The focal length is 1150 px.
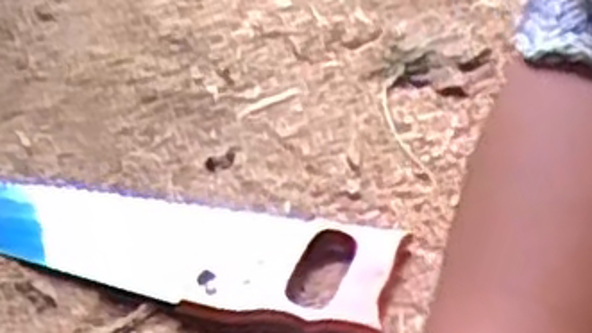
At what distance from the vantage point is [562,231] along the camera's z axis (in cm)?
32.4

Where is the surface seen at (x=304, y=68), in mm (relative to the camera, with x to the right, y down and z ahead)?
(7, -79, 934)

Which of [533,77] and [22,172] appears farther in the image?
[22,172]

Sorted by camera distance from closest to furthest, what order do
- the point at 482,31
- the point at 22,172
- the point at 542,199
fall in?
the point at 542,199 → the point at 22,172 → the point at 482,31

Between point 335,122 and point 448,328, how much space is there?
57.5 centimetres

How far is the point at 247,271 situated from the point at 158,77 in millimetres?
221

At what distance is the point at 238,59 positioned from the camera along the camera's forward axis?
0.942 metres

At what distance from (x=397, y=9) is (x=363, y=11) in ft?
0.122

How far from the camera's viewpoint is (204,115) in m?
0.898

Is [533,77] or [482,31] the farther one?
[482,31]

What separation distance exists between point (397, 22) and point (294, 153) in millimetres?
189

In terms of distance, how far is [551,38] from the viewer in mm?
358

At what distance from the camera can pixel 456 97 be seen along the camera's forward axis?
3.035ft

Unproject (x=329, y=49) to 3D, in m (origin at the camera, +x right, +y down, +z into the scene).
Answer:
(0.028, -0.098, 0.958)

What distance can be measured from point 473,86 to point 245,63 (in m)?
0.186

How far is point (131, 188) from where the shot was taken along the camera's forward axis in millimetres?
825

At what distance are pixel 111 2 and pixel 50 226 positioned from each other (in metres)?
0.258

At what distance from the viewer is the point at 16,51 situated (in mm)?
927

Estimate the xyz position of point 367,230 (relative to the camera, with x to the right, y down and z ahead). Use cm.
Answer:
(5.1, 4.5, 81.4)

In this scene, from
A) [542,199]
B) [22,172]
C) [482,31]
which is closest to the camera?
[542,199]

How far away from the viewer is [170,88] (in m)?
0.908

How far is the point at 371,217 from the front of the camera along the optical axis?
83.0 cm
